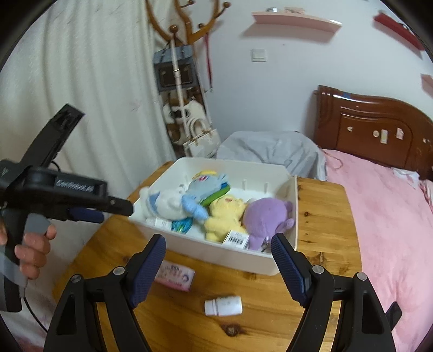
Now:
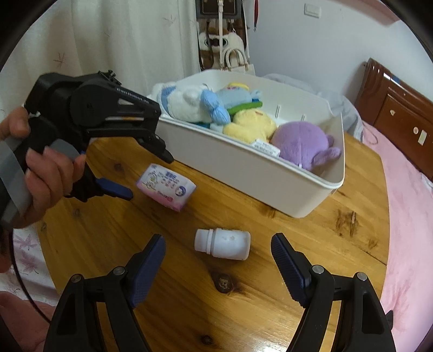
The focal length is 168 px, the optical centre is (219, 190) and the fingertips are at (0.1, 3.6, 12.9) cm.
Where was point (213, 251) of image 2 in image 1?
[218, 312]
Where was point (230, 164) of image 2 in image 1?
[215, 254]
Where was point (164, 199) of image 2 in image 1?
[175, 285]
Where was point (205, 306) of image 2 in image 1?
[220, 347]
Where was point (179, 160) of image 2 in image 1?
[175, 251]
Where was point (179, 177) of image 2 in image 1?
[181, 267]
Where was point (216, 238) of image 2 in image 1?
[219, 304]
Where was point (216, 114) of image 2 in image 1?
[196, 214]
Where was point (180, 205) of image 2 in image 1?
[188, 287]
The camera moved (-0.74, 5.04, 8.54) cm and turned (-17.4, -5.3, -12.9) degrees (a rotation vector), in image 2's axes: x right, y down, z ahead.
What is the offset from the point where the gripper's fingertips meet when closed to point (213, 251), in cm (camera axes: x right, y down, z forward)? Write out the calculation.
In image 1: (218, 312)
Lens distortion: too large to triangulate
Estimated depth ≈ 15.5 cm
Right of the camera ≈ -0.6 cm
Down from the camera ≈ 5.9 cm
From the fingertips = (right, down, depth) - fingertips = (-0.6, 5.9, 15.5) - (0.1, 3.6, 12.9) = (-0.7, 2.3, 2.6) cm
Between the fingers? no
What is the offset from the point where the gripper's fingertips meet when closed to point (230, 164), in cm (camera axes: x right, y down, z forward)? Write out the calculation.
In image 1: (215, 254)
Lens distortion: too large to triangulate
Estimated depth ≈ 18.7 cm
Right of the camera = (x - centre x) · depth / focal length = (230 - 219) · 18.7 / 168 = 1.2 cm
Down from the camera = (y - centre y) · depth / focal length = (164 - 190) · 18.7 / 168 = -2.9 cm
From the fingertips = (right, down, depth) - fingertips = (1.2, -2.9, 18.7) - (0.1, 3.6, 12.9) = (1.1, -6.5, 5.8) cm
Between the fingers? no
